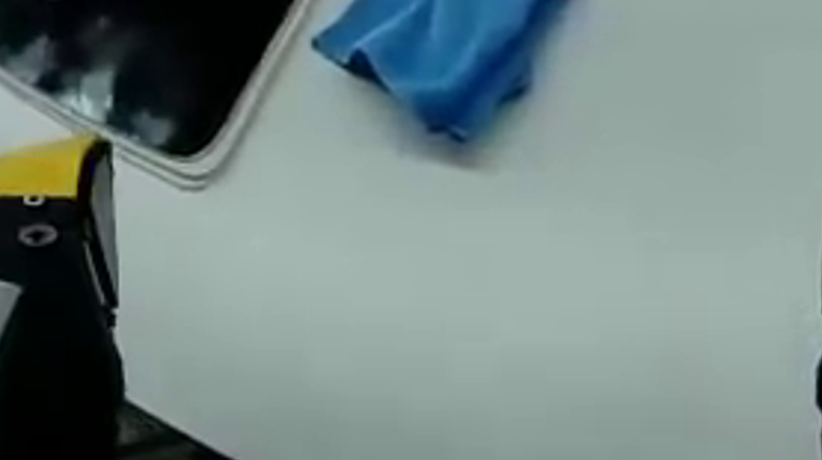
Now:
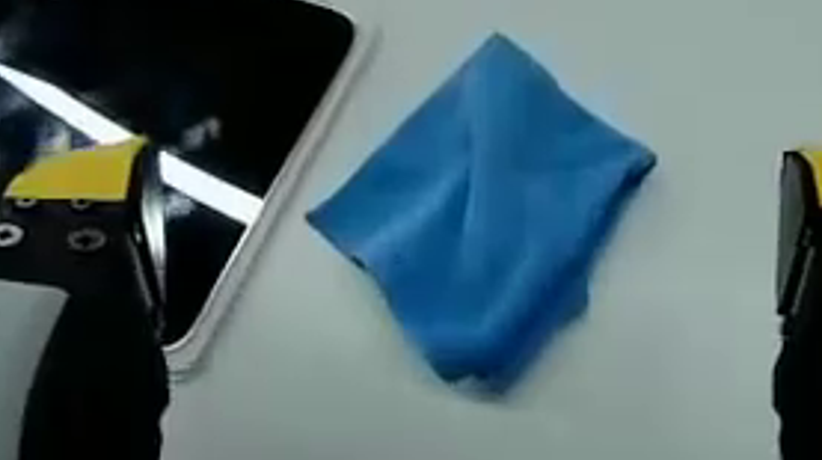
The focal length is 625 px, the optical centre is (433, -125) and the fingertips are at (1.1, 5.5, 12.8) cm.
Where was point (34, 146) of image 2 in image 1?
[72, 35]
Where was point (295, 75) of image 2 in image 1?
out of view
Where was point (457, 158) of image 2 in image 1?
out of view
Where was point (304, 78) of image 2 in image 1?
out of view
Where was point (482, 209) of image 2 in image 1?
[443, 14]
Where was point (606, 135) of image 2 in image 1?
out of view
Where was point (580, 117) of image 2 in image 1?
out of view
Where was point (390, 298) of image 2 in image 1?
[377, 78]
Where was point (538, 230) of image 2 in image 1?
[485, 21]
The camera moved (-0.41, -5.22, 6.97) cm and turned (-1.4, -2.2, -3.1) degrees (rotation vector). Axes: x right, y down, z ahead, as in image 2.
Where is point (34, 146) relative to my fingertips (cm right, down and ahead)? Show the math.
In image 1: (72, 35)
Lens distortion: too large to triangulate
Depth ≈ 20.6 cm
Right of the camera ≈ -16.9 cm
Down from the camera ≈ 11.5 cm
Offset = (right, down, depth) - fingertips = (-16.9, 11.5, 20.6) - (1.1, 5.5, 12.8) = (-18.0, 6.0, 7.8) cm
Would closing now pinch that exact spot? no
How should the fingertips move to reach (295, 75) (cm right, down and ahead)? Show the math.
In image 1: out of view, so can't triangulate
Depth ≈ 22.9 cm
Right of the camera ≈ -5.3 cm
Down from the camera ≈ 7.8 cm
Offset = (right, down, depth) - fingertips = (-5.3, 7.8, 22.9) - (1.1, 5.5, 12.8) = (-6.4, 2.3, 10.1) cm
Would closing now pinch that exact spot? no
